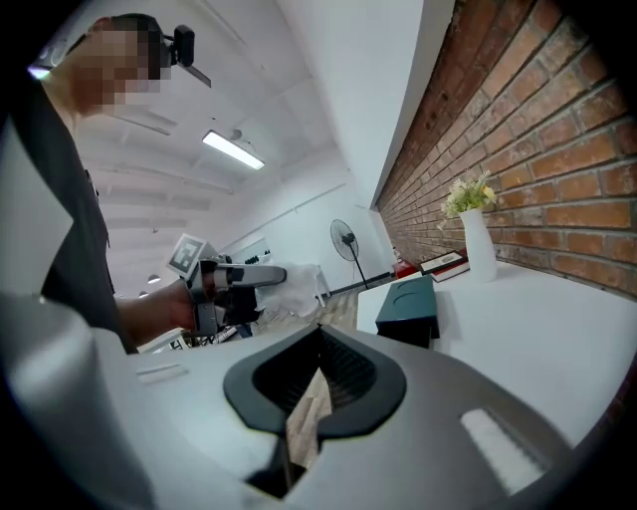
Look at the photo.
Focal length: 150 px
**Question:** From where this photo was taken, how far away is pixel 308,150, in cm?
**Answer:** around 295.3 cm

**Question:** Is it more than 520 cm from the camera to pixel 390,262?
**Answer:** no

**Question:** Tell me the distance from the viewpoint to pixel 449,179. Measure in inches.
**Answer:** around 20.6 in

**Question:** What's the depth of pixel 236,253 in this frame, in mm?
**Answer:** around 3959 mm

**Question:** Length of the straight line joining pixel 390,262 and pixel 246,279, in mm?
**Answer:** around 2980 mm

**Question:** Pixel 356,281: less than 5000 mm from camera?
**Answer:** yes

